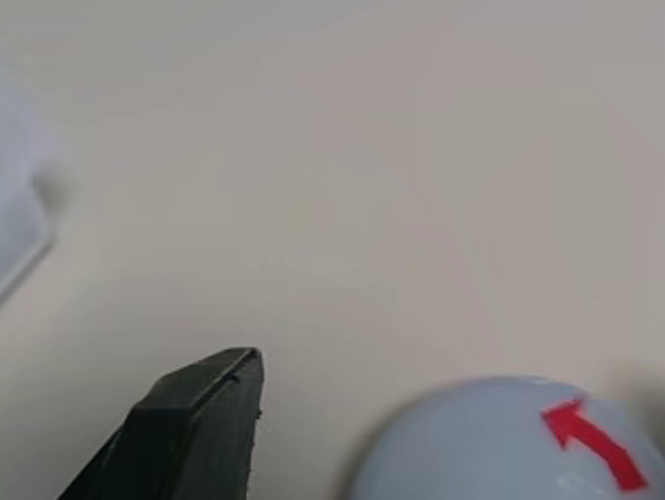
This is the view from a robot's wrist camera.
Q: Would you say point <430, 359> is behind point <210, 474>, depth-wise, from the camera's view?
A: yes
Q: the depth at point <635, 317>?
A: The estimated depth of point <635, 317> from the camera is 16.0 centimetres.
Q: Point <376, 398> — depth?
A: The photo places point <376, 398> at a depth of 15.5 centimetres.
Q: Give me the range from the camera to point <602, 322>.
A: The distance between the lens and point <602, 322> is 15.9 centimetres.
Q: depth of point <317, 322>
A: The distance between the lens and point <317, 322> is 16.6 centimetres.
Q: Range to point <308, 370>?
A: Relative to the camera, point <308, 370> sits at a depth of 16.0 centimetres.
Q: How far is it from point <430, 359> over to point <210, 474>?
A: Measured point to point, point <430, 359> and point <210, 474> are 6.5 centimetres apart.
